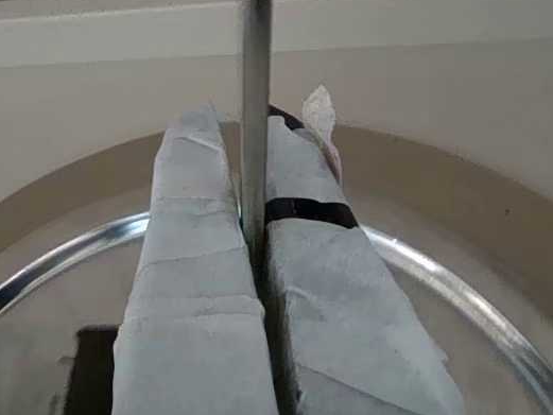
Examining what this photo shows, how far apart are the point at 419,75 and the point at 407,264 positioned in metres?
0.08

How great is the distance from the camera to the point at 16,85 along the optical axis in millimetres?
311

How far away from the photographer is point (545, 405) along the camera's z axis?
208 millimetres

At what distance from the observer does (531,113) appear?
260mm

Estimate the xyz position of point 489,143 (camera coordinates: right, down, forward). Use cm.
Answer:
(7.6, -2.4, 25.7)

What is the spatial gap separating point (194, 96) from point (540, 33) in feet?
0.45

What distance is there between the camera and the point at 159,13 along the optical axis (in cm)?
28.8

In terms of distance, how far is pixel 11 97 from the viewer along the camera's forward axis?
307 millimetres

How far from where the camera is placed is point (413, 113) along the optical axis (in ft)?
0.88

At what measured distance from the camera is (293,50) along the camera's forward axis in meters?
0.29

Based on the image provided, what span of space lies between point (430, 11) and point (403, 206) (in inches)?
3.23

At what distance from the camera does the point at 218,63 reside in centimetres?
29.7

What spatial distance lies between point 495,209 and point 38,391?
16.4cm

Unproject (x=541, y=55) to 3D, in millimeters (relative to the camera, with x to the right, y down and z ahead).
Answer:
(99, -58, 270)

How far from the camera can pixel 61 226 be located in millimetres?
260

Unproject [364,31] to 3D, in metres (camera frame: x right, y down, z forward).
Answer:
(0.035, -0.072, 0.281)

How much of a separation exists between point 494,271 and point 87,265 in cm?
14.0

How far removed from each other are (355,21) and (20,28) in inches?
5.98
